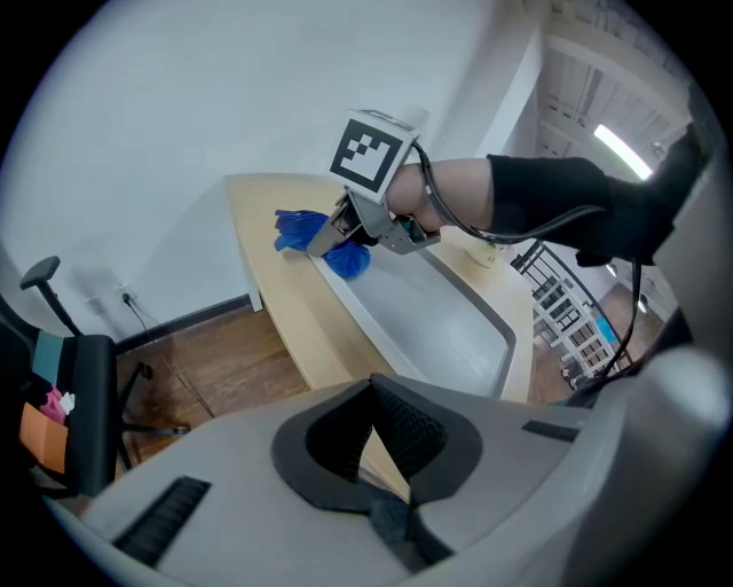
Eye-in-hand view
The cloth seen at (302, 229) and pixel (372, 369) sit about 20.2 centimeters from each other.
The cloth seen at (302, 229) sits 22.2 centimeters from the camera.
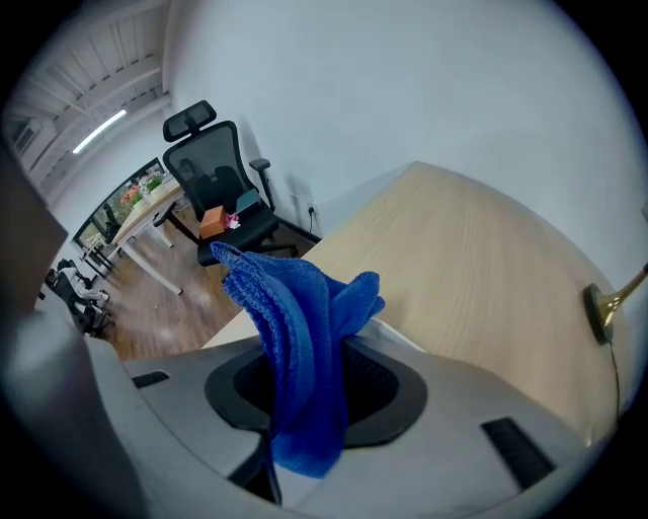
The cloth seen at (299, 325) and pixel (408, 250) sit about 17.0 centimeters from each other.
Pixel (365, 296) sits 10.5 centimeters from the camera.
